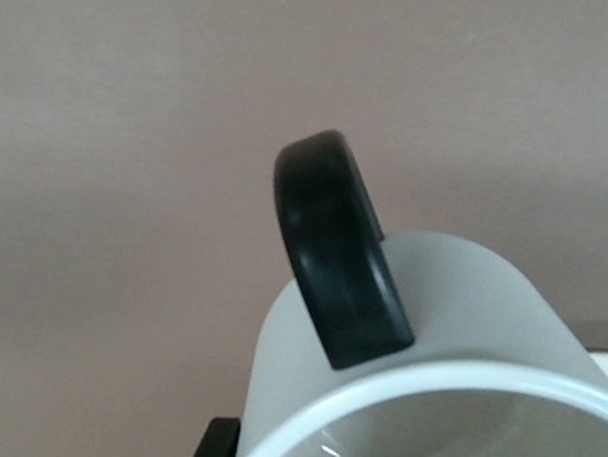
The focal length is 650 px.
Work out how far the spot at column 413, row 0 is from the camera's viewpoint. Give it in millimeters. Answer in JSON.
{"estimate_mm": 423}
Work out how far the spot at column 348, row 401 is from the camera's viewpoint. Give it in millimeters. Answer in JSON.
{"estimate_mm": 110}
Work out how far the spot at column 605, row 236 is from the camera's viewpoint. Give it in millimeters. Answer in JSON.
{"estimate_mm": 458}
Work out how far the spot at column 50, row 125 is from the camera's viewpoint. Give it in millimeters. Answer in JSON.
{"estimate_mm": 415}
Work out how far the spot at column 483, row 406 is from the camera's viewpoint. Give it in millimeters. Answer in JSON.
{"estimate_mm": 200}
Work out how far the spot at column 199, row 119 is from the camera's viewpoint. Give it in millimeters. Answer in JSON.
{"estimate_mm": 423}
